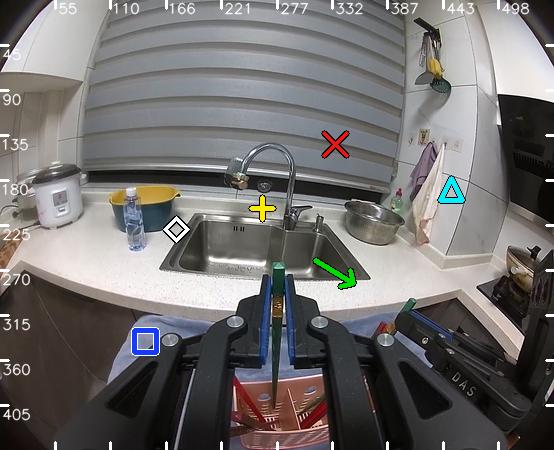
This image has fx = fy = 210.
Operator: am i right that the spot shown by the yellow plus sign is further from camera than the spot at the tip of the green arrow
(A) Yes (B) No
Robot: (A)
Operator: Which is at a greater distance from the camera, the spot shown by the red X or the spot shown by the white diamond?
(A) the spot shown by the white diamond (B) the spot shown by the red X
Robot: (B)
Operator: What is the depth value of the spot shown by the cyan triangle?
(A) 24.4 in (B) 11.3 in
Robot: (A)
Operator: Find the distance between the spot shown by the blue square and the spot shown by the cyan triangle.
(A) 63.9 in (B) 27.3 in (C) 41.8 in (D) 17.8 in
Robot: (C)
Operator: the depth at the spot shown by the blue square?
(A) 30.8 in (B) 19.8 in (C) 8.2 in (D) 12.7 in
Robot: (D)
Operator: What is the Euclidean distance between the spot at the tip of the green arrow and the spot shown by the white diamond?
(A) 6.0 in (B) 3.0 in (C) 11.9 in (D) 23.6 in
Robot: (D)
